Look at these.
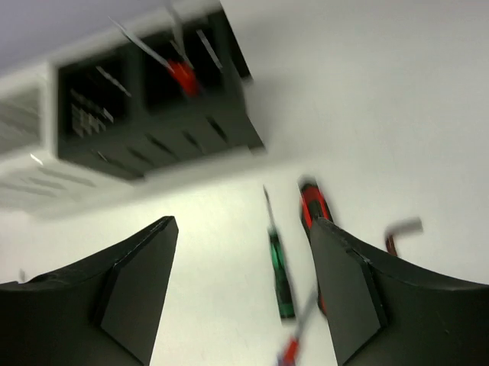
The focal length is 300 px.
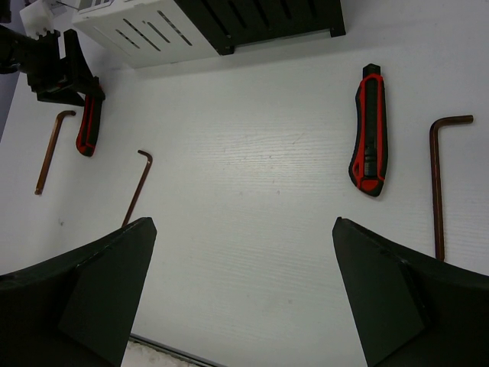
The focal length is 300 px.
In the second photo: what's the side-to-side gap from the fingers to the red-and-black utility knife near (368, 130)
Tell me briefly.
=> Around 5.6 inches to the right.
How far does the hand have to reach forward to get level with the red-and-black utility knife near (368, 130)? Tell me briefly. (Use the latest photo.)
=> Approx. 7.3 inches.
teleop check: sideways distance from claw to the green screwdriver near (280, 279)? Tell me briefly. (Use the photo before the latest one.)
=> 1.6 inches to the right, more or less.
